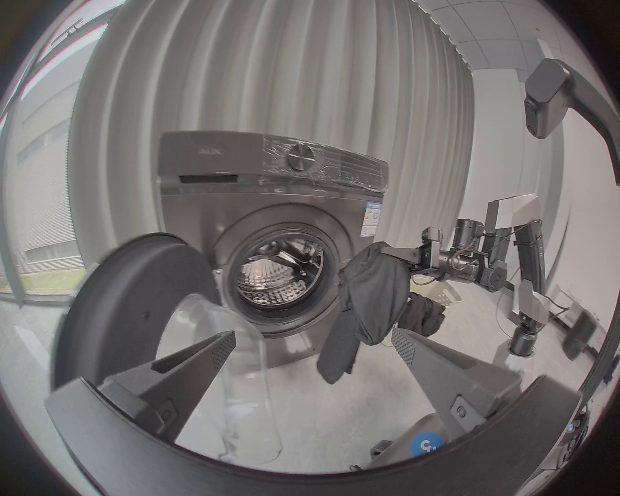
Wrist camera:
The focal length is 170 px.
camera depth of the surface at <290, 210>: 15.3 inches.
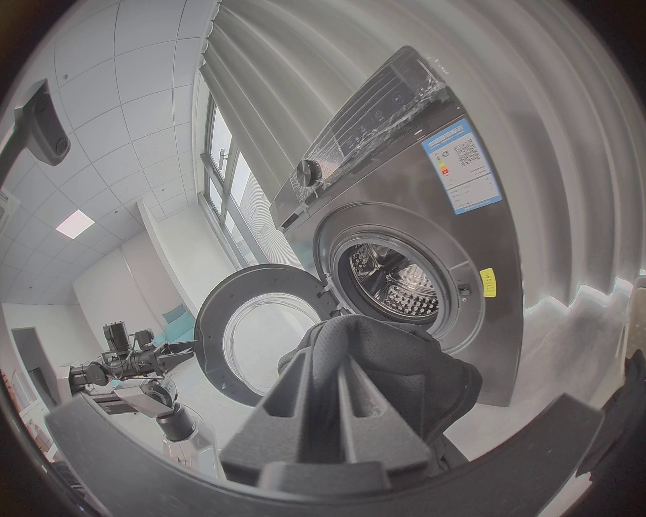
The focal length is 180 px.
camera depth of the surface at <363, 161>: 10.1 inches.
